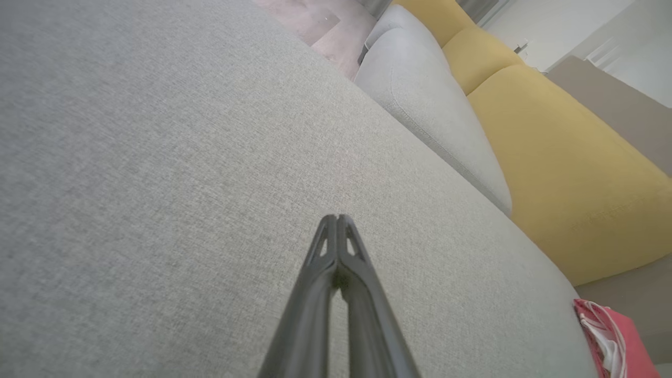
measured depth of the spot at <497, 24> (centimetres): 254
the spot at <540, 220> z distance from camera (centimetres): 75
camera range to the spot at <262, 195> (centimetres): 17
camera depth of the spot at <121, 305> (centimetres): 11
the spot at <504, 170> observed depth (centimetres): 96
